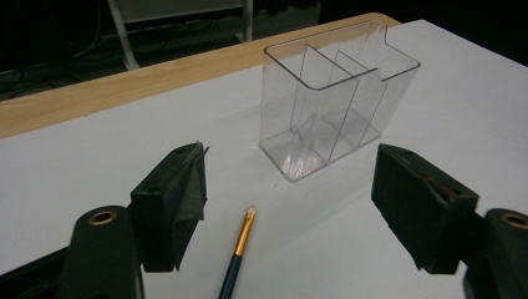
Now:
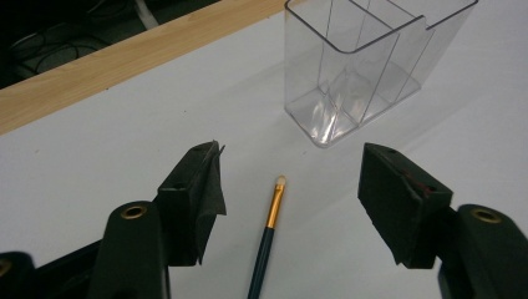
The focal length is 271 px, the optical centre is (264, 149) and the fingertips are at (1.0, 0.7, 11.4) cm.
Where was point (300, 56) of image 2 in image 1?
[276, 102]
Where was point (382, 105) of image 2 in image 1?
[347, 147]
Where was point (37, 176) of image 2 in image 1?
out of view
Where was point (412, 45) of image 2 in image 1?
[370, 93]
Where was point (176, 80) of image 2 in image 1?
[157, 113]
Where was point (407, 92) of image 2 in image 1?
[369, 138]
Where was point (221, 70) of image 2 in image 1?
[201, 108]
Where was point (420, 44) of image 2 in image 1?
[377, 93]
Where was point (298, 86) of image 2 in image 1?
[272, 126]
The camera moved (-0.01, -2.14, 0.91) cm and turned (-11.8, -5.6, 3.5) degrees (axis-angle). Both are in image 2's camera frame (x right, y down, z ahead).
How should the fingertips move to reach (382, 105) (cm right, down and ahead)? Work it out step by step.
Match in image 1: (347, 147)
Lens distortion: small
Without the rotation = (347, 147) rotated by (11.8, 5.6, -3.5) degrees = (378, 83)
Parallax in y = 83 - 105 = -22 px
Pixels from centre = 83 - 149 = -66 px
Depth = (focal length * move down - pixels from centre * move ahead) / parallax = (271 * (-2.14) - (-66) * 0.91) / (-22) = (-579.94 - (-60.06)) / (-22) = -519.88 / (-22) = 23.6 cm
Right of the camera = (x - centre x) * depth / focal length = (382 - 264) * 23.6 / 271 = 10.3 cm
Down from the camera = (y - centre y) * depth / focal length = (105 - 149) * 23.6 / 271 = -3.8 cm
Offset = (right, down, depth) - fingertips = (10.3, -3.8, 23.6) - (1.0, 0.7, 11.4) = (9.3, -4.5, 12.2) cm
Between the fingers? no
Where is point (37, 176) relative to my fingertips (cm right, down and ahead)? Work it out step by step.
Match in image 1: out of view, so can't triangulate
Depth by eye ≈ 23.0 cm
Right of the camera = (x - centre x) * depth / focal length = (37 - 264) * 23.0 / 271 = -19.3 cm
Down from the camera = (y - centre y) * depth / focal length = (176 - 149) * 23.0 / 271 = 2.3 cm
Offset = (right, down, depth) - fingertips = (-19.3, 2.3, 23.0) - (1.0, 0.7, 11.4) = (-20.3, 1.6, 11.6) cm
Between the fingers? no
